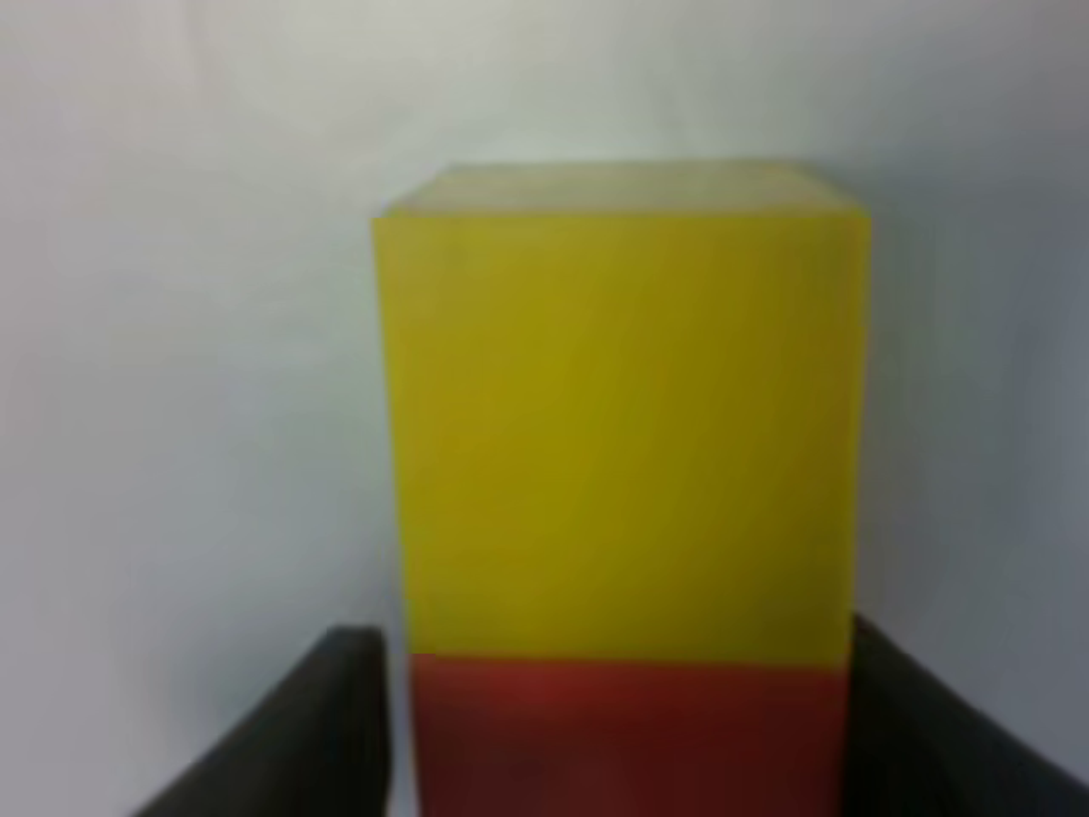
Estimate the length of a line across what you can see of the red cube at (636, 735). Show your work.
Actual size ≈ 4.2 cm
Edges: (417, 735), (843, 735)
Size in the image = 843 − 417 = 426 px
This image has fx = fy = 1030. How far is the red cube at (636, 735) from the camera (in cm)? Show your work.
Depth = focal length × actual size ÷ size in the image = 1030 × 4.2 ÷ 426 = 10.2 cm
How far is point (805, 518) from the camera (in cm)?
9.5
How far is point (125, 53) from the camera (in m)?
0.12
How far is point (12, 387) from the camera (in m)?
0.13
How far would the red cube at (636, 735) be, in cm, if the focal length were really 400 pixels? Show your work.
Depth = focal length × actual size ÷ size in the image = 400 × 4.2 ÷ 426 = 3.9 cm
